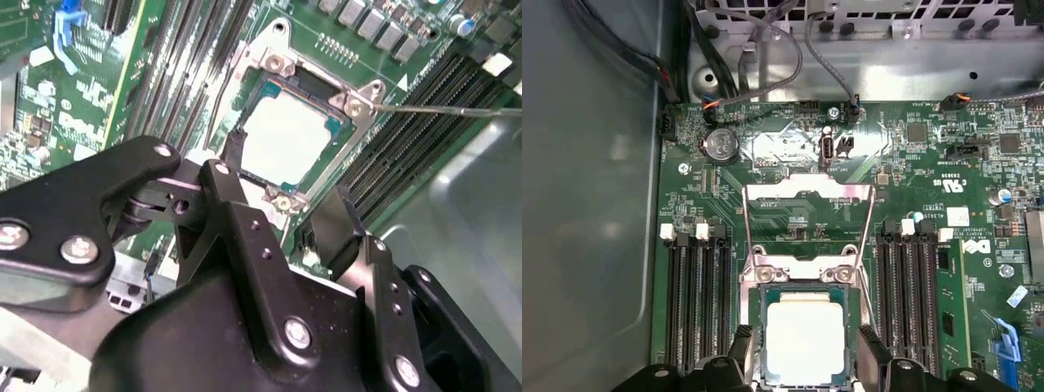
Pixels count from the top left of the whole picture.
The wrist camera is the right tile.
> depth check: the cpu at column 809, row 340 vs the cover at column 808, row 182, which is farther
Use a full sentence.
When the cpu at column 809, row 340 and the cover at column 808, row 182 are compared by camera distance, the farther is the cpu.
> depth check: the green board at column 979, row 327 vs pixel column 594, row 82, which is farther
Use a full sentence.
When the green board at column 979, row 327 and pixel column 594, row 82 are compared by camera distance, the farther is the green board at column 979, row 327.
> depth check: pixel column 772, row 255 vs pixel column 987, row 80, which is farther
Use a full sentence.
When pixel column 772, row 255 and pixel column 987, row 80 are compared by camera distance, the farther is pixel column 987, row 80.
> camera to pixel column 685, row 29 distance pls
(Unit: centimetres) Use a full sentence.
The photo places pixel column 685, row 29 at a depth of 23.1 cm.
